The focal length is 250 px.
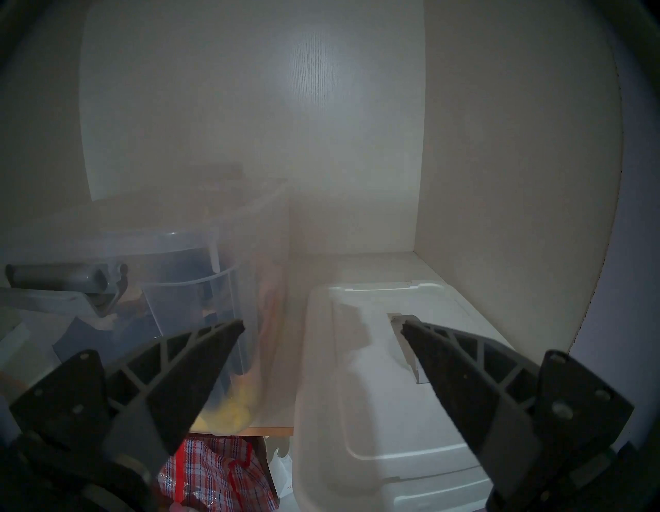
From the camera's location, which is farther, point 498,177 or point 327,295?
point 327,295

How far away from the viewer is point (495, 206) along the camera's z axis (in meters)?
0.380

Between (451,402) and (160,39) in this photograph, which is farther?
(160,39)

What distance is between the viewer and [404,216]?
70.6 cm

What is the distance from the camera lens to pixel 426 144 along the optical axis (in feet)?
2.021

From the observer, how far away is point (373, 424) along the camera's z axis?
0.236 meters

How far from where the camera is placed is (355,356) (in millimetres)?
328

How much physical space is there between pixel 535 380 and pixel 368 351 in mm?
299

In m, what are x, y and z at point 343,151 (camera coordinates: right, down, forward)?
(0.044, -0.261, 0.637)

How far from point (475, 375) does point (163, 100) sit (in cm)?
80.2

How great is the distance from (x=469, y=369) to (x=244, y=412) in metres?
0.232

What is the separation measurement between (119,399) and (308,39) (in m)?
0.729

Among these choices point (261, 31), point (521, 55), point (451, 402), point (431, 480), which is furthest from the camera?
point (261, 31)

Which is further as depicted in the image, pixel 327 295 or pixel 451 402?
pixel 327 295

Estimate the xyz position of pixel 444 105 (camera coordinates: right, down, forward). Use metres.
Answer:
(0.259, -0.321, 0.508)

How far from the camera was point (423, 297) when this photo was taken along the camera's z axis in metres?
0.470

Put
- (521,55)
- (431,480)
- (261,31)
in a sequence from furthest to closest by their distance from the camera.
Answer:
(261,31) → (521,55) → (431,480)

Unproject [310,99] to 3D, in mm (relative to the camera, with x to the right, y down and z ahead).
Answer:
(-40, -374, 589)

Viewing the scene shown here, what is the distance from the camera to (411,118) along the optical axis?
612 millimetres

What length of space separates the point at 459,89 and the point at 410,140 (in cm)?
19.8

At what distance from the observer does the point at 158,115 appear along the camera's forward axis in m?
0.579

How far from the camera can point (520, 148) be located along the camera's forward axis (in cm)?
31.1

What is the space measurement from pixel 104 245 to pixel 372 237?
0.654 m
